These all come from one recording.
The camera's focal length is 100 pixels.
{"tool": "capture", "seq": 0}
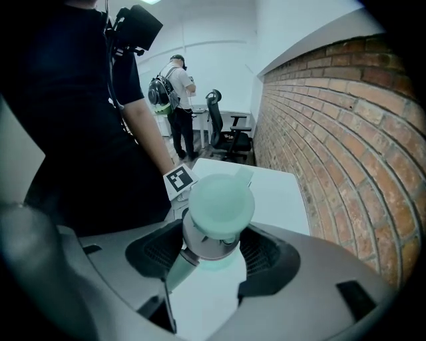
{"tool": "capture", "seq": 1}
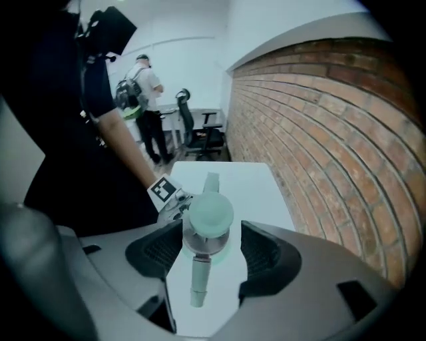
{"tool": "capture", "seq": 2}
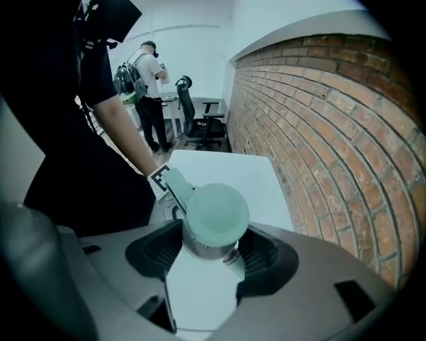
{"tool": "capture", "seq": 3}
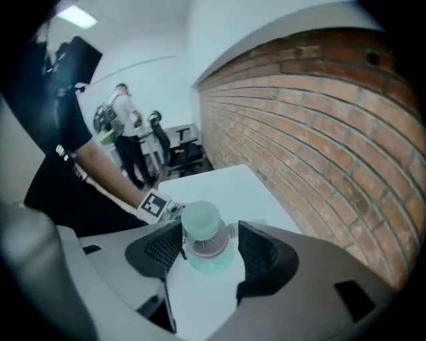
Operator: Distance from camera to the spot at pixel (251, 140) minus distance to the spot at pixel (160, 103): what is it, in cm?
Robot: -110 centimetres
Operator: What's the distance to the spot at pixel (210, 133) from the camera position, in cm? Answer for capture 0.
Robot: 204 centimetres
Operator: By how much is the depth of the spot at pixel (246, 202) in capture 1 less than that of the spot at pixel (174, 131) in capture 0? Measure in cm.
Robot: 102 centimetres
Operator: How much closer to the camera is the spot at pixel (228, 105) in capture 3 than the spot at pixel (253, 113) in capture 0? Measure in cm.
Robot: 110 centimetres
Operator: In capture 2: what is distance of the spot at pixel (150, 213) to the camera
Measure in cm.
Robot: 36 centimetres
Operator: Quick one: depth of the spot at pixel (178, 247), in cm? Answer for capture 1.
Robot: 8 centimetres
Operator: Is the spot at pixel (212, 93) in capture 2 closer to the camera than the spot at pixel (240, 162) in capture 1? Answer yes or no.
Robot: no
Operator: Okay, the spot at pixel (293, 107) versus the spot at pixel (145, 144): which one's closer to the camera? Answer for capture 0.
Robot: the spot at pixel (145, 144)
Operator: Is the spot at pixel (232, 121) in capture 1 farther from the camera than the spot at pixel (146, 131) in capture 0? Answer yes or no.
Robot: yes
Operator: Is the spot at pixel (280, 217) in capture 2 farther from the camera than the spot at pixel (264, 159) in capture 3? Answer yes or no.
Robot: no
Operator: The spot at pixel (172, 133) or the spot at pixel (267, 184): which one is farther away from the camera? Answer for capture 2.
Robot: the spot at pixel (172, 133)
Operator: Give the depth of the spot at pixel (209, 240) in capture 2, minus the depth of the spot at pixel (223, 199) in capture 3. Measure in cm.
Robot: -43 centimetres
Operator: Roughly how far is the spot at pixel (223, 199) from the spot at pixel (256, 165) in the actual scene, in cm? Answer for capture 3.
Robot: 30 centimetres
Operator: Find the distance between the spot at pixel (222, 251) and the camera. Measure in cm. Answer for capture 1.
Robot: 30 centimetres
